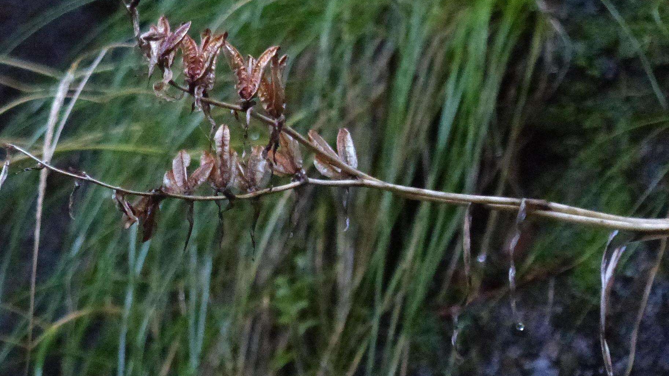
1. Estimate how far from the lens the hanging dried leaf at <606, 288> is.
29.5 cm
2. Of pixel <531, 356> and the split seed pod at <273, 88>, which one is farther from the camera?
Pixel <531, 356>
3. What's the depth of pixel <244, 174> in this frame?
28.9 cm
